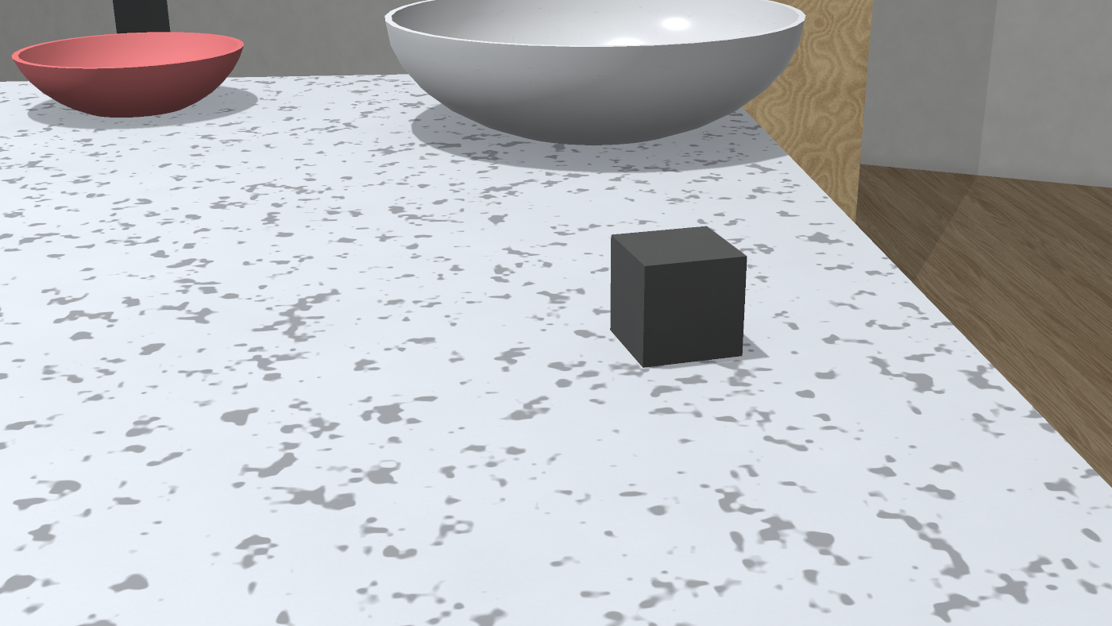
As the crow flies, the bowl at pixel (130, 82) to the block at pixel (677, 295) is 14.3 in.
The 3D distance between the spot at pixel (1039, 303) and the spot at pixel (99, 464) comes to 111.1 in.
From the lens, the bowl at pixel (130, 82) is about 23.5 in away.
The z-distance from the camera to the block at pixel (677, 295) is 13.0 in.
